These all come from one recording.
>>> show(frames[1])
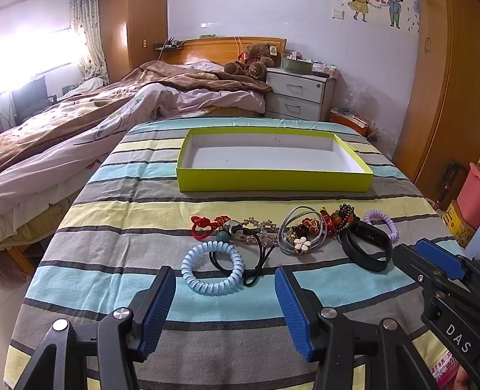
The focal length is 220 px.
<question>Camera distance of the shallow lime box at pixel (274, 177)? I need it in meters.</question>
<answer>0.274</answer>
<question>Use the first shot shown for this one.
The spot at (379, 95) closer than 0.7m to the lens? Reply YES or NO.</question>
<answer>NO</answer>
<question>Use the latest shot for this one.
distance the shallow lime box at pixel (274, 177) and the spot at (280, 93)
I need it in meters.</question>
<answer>1.258</answer>
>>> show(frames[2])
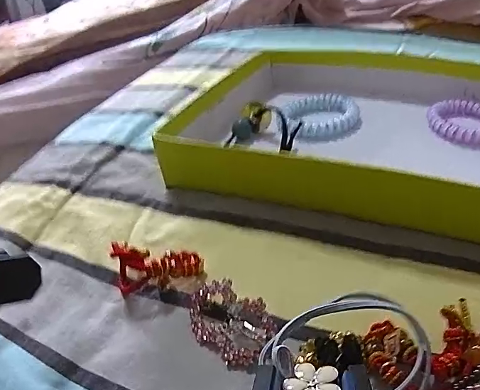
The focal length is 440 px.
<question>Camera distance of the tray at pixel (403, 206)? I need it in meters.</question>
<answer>0.186</answer>
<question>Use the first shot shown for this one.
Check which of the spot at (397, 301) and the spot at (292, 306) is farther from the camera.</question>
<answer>spot at (397, 301)</answer>
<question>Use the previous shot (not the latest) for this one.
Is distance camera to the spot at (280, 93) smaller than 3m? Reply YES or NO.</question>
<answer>YES</answer>
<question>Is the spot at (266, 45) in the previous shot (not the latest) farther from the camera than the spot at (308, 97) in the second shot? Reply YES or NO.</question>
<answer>YES</answer>
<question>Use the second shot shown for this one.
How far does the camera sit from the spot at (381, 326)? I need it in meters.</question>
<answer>0.149</answer>
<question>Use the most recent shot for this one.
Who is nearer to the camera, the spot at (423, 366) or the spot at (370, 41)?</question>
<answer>spot at (423, 366)</answer>
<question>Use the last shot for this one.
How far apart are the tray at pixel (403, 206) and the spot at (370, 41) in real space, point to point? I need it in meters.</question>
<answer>0.285</answer>
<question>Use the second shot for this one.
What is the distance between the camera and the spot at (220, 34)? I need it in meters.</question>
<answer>0.522</answer>
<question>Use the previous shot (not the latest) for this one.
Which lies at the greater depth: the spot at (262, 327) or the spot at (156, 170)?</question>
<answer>spot at (156, 170)</answer>
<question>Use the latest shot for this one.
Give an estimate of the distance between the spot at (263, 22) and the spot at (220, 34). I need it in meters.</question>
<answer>0.302</answer>
